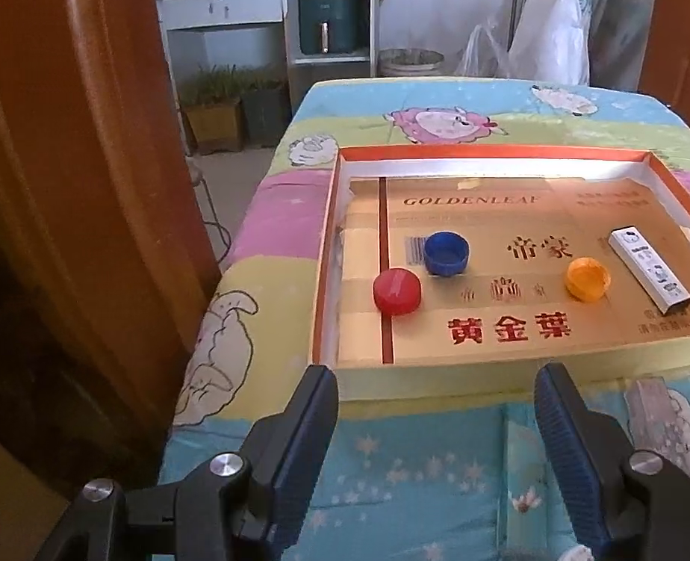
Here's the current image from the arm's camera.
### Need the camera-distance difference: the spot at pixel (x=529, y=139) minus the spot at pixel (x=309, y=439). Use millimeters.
350

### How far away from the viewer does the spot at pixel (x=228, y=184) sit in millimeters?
1695

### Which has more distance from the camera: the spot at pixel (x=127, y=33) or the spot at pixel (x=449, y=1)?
spot at pixel (x=449, y=1)

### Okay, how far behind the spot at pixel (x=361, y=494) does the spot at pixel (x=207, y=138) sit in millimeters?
1650

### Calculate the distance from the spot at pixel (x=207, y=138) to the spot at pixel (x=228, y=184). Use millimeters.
324

